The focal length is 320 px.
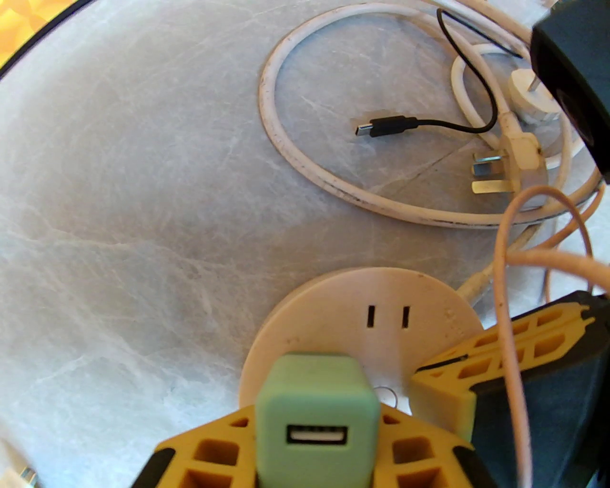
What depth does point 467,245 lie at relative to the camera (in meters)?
0.137

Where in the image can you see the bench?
(118, 190)

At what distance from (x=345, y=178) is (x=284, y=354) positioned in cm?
7.8

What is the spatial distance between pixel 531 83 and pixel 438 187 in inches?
3.37

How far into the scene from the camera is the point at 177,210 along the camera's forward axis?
133 millimetres

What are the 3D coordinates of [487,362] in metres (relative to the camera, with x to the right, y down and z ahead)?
(0.054, 0.032, 0.078)

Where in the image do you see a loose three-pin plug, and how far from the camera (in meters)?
[510, 157], 0.117 meters

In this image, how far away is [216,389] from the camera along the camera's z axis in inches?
5.14

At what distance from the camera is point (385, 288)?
0.346 ft

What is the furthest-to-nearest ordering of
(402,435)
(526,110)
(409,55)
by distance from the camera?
(409,55) → (526,110) → (402,435)

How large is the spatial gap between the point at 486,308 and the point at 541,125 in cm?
11.8

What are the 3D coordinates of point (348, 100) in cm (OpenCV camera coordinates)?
(2.0, -7.3, 13.8)

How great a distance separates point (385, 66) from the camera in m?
0.140

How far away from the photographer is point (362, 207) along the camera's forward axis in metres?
0.132

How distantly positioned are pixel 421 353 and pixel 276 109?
0.120 meters

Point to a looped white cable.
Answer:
(286, 143)

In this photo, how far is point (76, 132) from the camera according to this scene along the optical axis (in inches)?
5.22

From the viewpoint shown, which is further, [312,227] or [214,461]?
[312,227]

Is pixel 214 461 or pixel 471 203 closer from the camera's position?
pixel 214 461

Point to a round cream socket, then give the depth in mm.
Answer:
[381, 305], 105 mm

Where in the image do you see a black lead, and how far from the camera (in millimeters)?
[386,127], 129 millimeters

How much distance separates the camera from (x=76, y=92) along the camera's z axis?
5.25 inches
